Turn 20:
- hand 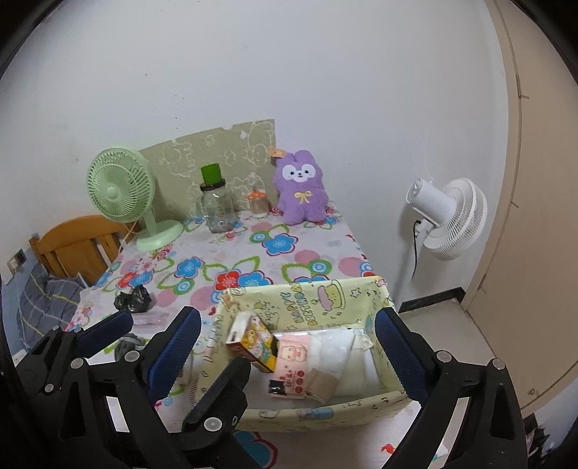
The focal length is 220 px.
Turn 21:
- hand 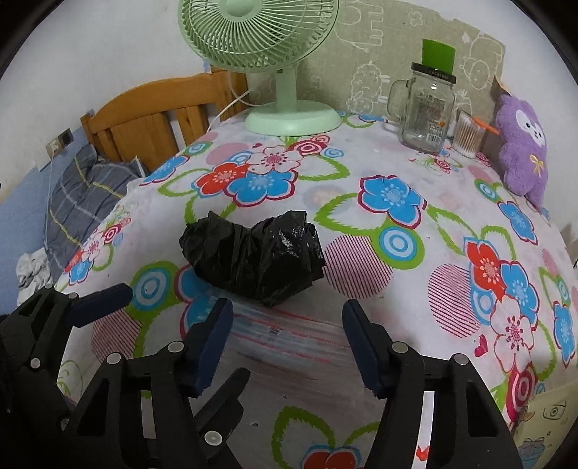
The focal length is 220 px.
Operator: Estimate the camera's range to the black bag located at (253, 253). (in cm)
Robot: Roughly 13.0 centimeters.
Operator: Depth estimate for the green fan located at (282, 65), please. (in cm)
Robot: I'd say 22.0 centimeters.
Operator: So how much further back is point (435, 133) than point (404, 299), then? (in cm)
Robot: 11.0 centimeters more distance.
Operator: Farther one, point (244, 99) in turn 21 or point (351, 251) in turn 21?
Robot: Point (244, 99) in turn 21 is more distant.
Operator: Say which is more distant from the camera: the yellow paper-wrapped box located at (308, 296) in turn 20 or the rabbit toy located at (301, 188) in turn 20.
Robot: Farther: the rabbit toy
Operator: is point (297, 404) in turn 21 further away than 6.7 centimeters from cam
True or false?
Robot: True
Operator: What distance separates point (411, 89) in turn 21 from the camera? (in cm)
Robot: Approximately 22.6 centimeters.
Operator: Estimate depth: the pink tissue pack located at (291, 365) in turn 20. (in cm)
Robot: About 25.0 centimeters from the camera.
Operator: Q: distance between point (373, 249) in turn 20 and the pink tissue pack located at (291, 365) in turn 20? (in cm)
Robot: roughly 70.5 centimeters
